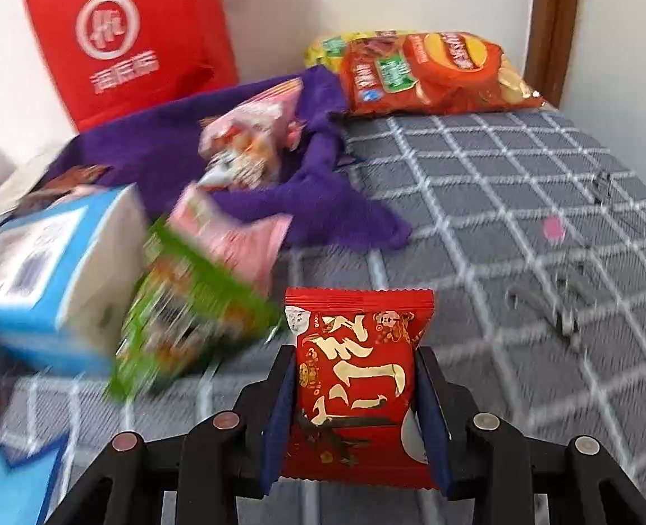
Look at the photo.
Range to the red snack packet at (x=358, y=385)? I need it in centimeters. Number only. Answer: 9.8
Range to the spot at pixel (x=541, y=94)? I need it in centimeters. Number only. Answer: 43.9
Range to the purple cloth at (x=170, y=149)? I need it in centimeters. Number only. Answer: 30.4
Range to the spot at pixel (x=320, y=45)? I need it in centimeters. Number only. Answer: 34.8
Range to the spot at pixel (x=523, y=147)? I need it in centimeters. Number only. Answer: 24.0
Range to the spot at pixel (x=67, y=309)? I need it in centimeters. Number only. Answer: 11.6
